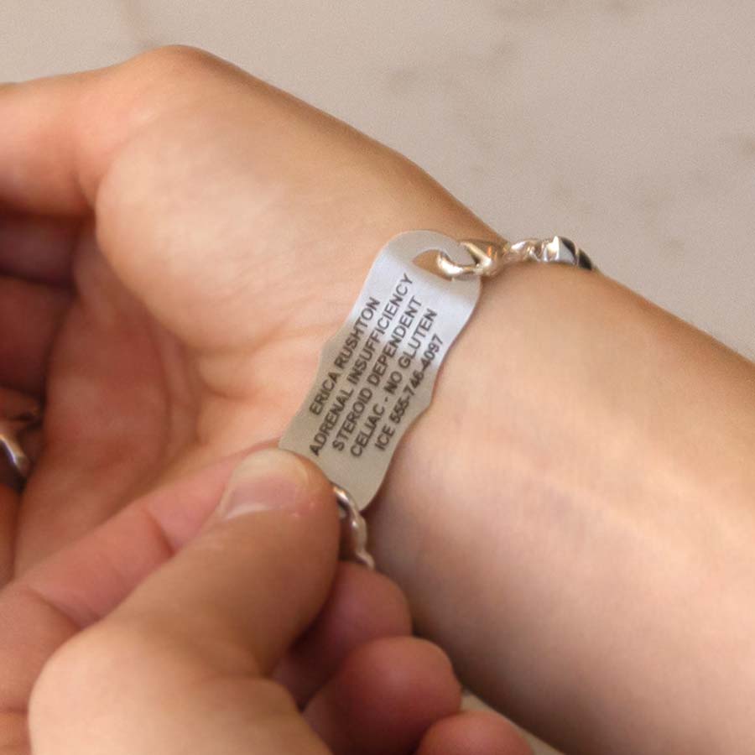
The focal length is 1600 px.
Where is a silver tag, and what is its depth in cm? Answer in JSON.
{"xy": [381, 364], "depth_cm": 24.8}
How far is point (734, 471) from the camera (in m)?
0.241
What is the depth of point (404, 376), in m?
0.250
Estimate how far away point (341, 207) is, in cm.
26.5
